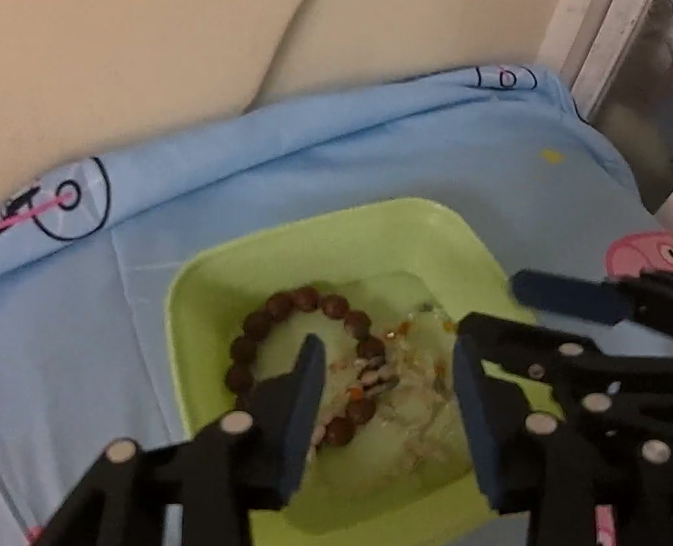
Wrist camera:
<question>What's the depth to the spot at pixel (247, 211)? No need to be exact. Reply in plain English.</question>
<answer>Approximately 29 cm.</answer>
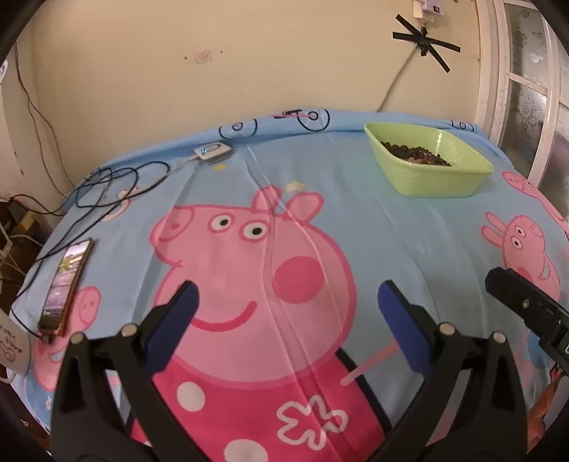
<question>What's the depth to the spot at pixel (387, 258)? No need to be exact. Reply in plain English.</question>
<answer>Approximately 18 cm.</answer>
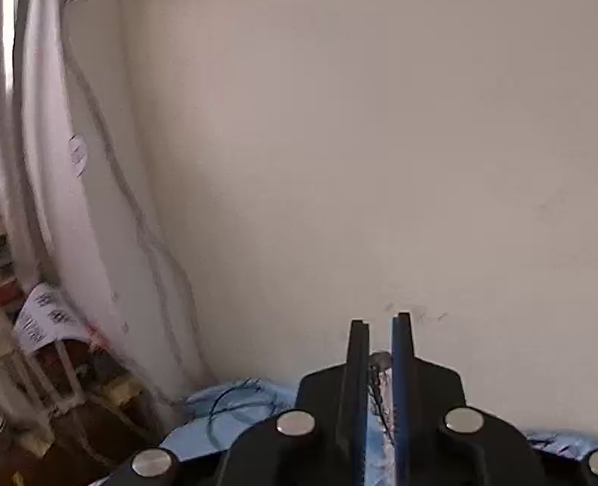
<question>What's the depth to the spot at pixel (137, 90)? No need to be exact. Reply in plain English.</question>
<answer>Approximately 87 cm.</answer>
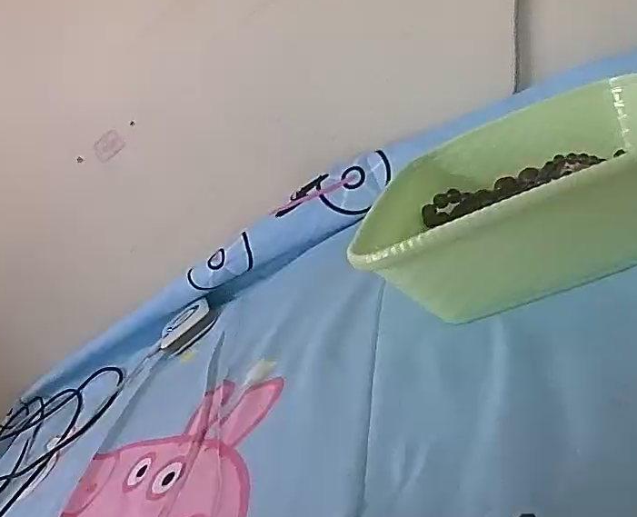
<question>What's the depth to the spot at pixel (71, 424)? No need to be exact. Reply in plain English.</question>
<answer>Approximately 56 cm.</answer>
